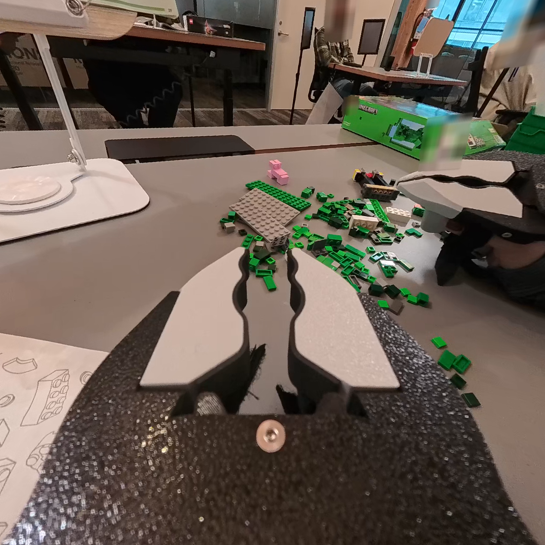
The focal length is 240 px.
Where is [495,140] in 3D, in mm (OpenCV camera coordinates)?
(518, -308, 566)

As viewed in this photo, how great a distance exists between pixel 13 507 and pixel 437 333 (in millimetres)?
280

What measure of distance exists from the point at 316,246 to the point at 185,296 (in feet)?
0.64

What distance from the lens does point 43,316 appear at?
0.18 metres

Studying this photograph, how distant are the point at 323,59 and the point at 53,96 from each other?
9.960 feet

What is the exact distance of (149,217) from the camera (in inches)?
10.93

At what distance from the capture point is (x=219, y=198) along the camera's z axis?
1.073 ft

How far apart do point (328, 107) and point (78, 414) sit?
3138 mm

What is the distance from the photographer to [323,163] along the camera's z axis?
0.47 meters

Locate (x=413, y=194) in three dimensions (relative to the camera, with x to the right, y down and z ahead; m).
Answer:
(0.128, -0.072, 0.221)

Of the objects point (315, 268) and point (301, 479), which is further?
point (315, 268)

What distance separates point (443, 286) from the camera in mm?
254

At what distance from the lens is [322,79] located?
8.666 ft

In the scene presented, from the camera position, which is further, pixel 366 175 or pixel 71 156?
pixel 366 175

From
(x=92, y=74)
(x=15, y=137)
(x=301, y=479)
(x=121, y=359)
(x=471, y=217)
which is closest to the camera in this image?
(x=301, y=479)

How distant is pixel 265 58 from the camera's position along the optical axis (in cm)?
343.2

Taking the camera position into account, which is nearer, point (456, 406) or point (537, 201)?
point (456, 406)

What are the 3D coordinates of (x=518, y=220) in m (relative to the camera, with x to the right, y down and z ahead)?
(0.192, -0.041, 0.192)

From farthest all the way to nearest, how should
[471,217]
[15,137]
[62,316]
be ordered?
[15,137]
[471,217]
[62,316]

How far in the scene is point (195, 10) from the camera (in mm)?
1847

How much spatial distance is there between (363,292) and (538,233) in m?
0.13

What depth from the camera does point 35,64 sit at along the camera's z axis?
2499 mm

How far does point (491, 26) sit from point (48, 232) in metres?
6.48
